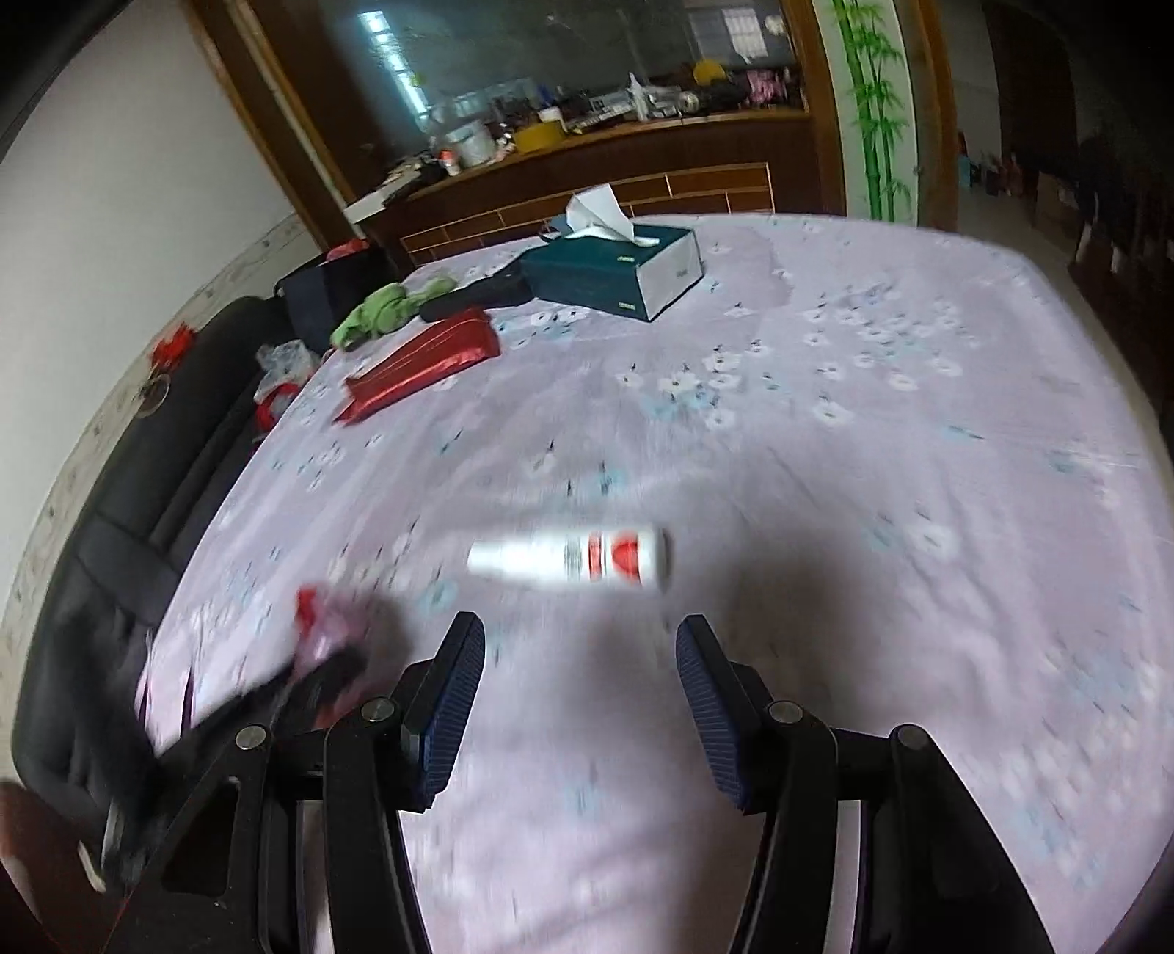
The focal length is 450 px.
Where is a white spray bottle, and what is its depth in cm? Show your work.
Pixel: (572, 558)
Edge pixels: (567, 584), (570, 528)
Size in pixels = √((570 − 567)² + (584 − 528)²) = 56 px
True size ≈ 2.6 cm
Depth = focal length × true size ÷ size in pixels = 450 × 2.6 ÷ 56 = 20.9 cm
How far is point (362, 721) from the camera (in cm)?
7.2
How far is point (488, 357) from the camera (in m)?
0.38
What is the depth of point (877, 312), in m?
0.27
